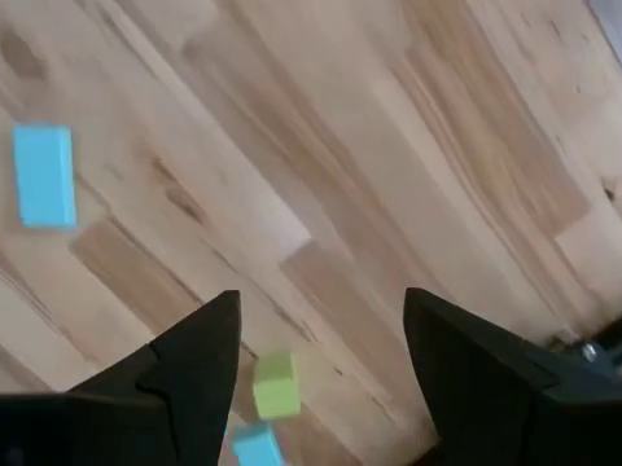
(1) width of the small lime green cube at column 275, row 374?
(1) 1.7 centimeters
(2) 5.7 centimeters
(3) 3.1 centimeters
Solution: 3
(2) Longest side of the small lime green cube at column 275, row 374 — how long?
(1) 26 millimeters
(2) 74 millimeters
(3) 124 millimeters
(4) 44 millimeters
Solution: 4
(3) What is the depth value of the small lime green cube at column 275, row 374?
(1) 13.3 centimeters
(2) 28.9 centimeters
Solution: 2
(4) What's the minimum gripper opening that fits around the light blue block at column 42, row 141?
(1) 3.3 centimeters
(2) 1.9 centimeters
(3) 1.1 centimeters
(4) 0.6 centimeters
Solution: 1
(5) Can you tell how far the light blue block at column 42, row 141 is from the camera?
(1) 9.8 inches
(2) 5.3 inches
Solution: 1
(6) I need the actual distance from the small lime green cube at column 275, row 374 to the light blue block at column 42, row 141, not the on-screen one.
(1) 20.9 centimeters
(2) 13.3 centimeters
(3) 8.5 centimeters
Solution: 1
